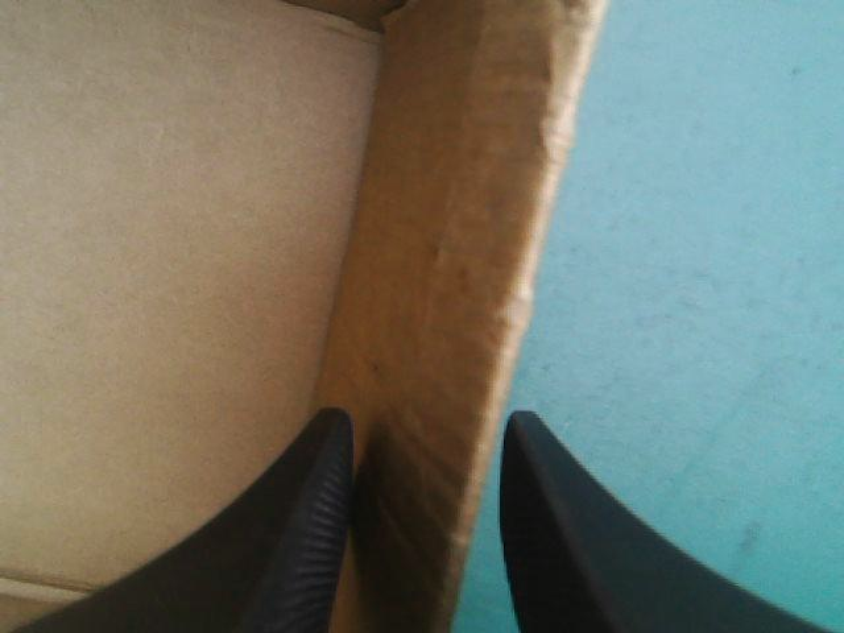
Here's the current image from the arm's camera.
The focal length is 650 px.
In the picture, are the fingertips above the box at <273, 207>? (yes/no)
No.
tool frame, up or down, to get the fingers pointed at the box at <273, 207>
Up.
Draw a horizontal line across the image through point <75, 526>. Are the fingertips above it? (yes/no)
Yes.
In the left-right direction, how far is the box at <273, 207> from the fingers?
1.7 inches left.
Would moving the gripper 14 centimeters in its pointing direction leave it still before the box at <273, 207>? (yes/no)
No.
